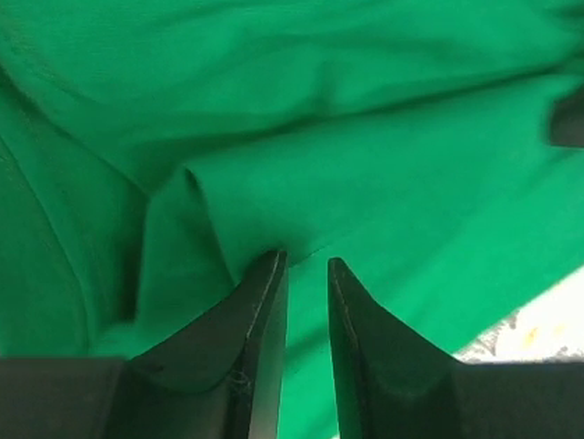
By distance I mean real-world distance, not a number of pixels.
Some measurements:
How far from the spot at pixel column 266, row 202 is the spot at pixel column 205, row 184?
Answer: 1.8 centimetres
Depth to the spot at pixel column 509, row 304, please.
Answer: 26.5 centimetres
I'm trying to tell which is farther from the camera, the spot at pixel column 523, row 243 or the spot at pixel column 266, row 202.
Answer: the spot at pixel column 523, row 243
